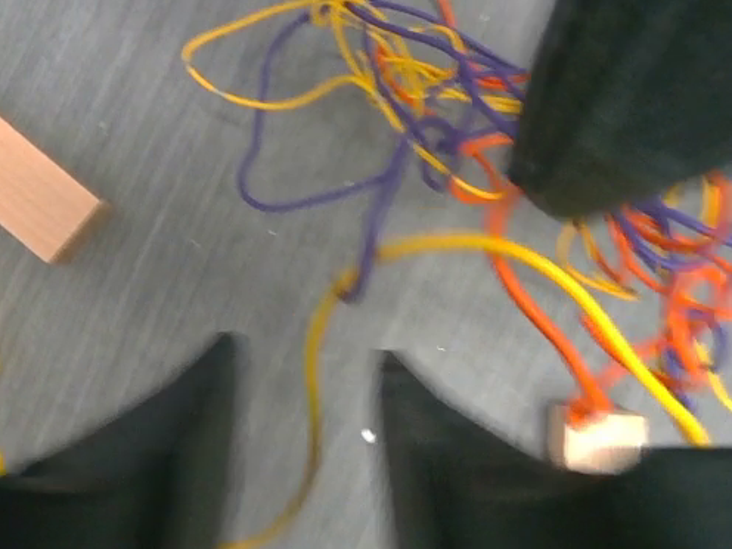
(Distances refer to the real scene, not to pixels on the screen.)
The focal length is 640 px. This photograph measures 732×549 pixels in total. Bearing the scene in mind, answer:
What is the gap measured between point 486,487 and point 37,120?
193mm

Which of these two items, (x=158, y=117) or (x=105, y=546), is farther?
(x=158, y=117)

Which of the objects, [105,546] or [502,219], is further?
[502,219]

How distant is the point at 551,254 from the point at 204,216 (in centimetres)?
11.3

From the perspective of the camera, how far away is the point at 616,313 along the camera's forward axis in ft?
0.696

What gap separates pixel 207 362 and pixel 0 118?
12.1 centimetres

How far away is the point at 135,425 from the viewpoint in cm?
9.0

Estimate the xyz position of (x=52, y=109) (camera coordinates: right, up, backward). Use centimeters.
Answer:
(-10.2, 5.4, -20.1)

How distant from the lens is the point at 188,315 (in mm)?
202

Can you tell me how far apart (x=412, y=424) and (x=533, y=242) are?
0.129 m

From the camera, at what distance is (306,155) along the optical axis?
20.6cm

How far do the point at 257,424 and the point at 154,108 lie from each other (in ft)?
0.354

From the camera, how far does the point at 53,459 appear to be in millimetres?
76

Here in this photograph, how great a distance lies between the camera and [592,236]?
0.696 ft

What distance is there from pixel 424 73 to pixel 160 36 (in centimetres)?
8.7

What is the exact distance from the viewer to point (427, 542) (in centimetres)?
8.0

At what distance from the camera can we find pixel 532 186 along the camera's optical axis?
0.074m

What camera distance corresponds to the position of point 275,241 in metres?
0.205

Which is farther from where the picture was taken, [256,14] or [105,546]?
[256,14]

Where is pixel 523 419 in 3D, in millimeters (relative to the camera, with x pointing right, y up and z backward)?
(50, -47, -209)

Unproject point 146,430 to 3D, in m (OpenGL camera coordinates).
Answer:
(-0.031, -0.022, -0.089)
